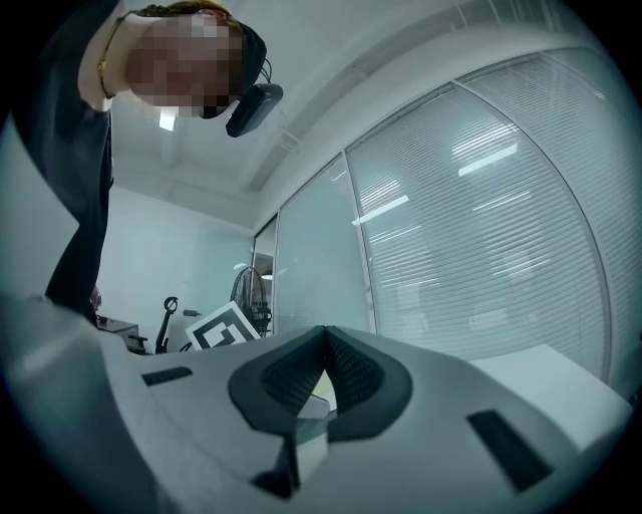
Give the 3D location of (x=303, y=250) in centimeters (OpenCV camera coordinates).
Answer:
(-14.4, -3.2, 113.3)

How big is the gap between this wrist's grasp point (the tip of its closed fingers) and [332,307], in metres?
0.77

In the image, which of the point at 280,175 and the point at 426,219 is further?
the point at 280,175

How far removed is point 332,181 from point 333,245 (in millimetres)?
517

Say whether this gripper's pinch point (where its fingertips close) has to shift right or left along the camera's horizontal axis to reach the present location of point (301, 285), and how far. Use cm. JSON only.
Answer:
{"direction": "left", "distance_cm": 14.5}

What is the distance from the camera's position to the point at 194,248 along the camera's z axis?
1.51 meters

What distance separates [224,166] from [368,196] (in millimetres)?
2298

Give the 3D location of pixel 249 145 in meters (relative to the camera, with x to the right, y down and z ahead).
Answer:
(-1.007, -1.508, 1.696)

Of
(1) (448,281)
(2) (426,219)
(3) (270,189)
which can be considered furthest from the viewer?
(3) (270,189)

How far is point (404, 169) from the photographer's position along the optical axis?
0.69 m

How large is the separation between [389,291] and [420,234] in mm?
285

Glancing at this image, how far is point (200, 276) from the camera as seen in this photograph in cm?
147.4

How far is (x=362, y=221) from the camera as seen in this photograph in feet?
2.69

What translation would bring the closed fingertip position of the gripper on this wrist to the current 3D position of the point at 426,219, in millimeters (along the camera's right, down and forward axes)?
(457, -206, 465)

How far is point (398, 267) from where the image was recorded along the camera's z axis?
2.063ft

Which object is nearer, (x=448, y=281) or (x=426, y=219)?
(x=448, y=281)

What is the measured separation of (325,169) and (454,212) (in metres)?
1.02

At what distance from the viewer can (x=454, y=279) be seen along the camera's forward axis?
44.8cm

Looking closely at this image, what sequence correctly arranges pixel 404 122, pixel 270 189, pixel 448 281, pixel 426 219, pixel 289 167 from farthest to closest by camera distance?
pixel 270 189, pixel 289 167, pixel 404 122, pixel 426 219, pixel 448 281

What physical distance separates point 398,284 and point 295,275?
2.475 ft

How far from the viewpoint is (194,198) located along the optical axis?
1.66 m

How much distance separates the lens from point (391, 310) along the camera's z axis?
604 mm

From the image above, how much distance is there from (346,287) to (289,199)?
1.13 metres

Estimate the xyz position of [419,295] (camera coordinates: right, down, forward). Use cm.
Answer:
(38.8, 16.3, 53.4)

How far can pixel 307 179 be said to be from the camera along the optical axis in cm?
130.1

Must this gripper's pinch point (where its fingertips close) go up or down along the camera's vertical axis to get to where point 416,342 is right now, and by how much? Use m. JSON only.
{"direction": "down", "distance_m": 0.292}

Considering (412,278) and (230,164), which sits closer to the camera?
(412,278)
